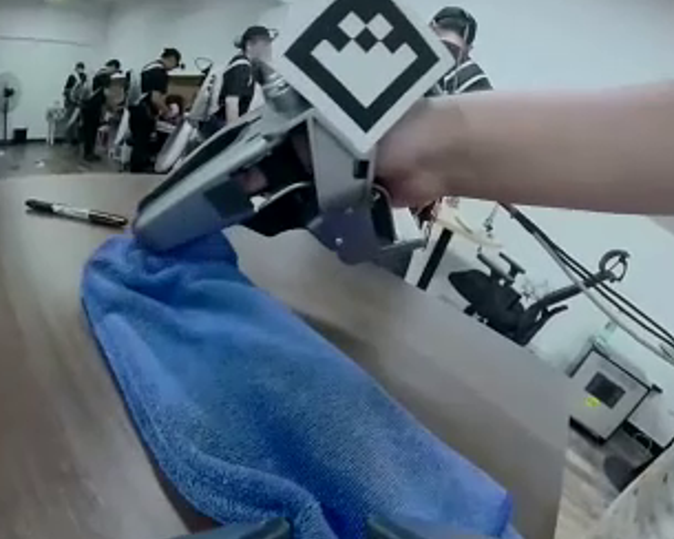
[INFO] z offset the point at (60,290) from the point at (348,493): 9 cm
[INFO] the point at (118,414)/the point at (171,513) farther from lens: the point at (118,414)
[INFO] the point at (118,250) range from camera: 20 cm
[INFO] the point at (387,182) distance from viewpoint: 20 cm
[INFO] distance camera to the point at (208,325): 17 cm
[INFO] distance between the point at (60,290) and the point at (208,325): 13 cm
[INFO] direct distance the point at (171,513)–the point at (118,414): 6 cm
